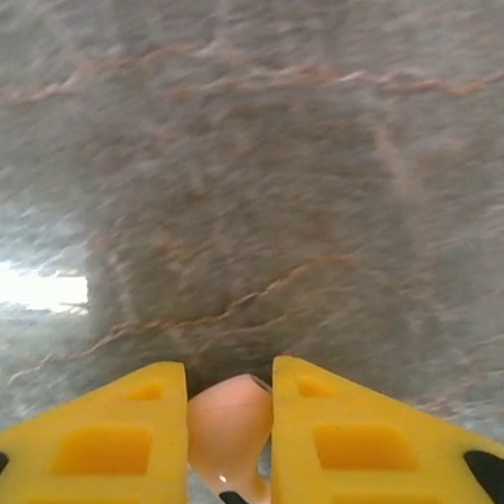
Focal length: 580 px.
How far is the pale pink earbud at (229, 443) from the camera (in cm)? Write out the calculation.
Real span ≈ 1.8 cm
Opposite edges: (229, 378), (229, 494)
Span in the image = 494 - 378 = 116 px
Distance = focal length × real span / span in the image = 580 × 1.8 / 116 = 9.0 cm
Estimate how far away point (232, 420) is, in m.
0.088
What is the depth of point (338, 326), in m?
0.091
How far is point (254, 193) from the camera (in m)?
0.083
